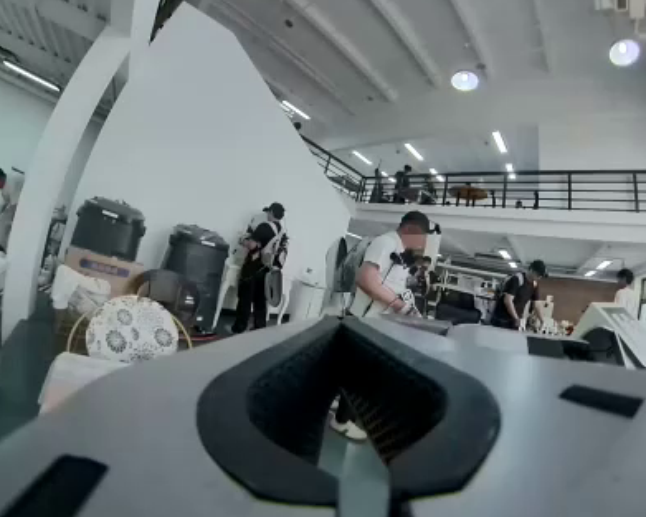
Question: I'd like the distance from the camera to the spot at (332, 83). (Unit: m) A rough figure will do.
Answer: 5.84 metres

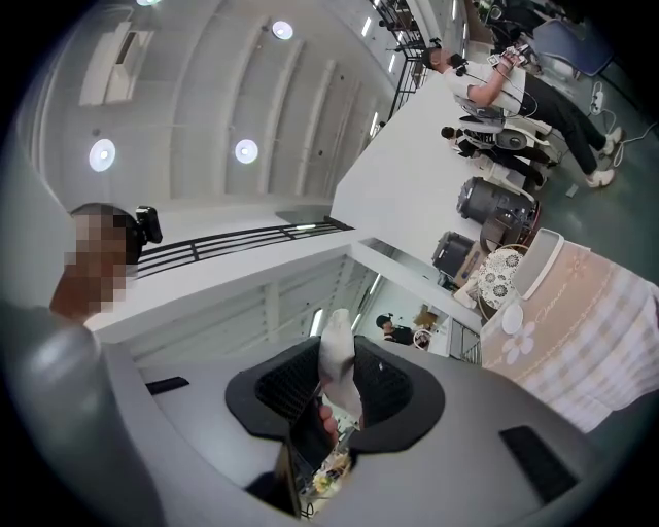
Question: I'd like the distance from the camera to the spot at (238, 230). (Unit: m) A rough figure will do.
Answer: 2.52 metres

